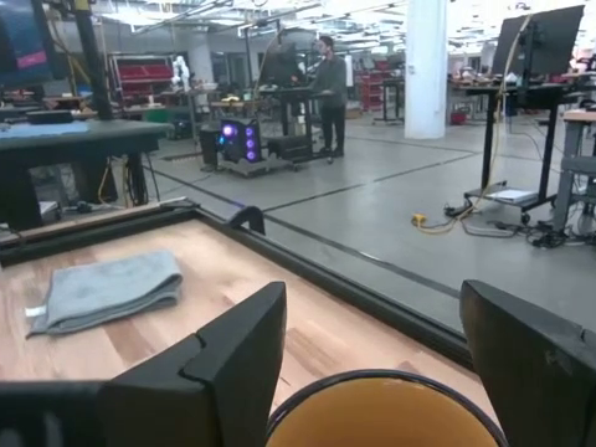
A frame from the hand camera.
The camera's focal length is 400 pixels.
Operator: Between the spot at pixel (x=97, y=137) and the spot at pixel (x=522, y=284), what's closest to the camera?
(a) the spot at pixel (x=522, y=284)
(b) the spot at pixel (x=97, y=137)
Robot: b
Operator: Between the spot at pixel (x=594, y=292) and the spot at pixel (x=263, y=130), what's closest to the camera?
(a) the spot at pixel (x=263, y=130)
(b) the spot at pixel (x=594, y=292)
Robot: b
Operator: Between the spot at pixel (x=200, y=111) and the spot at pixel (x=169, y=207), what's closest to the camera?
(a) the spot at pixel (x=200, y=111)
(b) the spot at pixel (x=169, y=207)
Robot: b
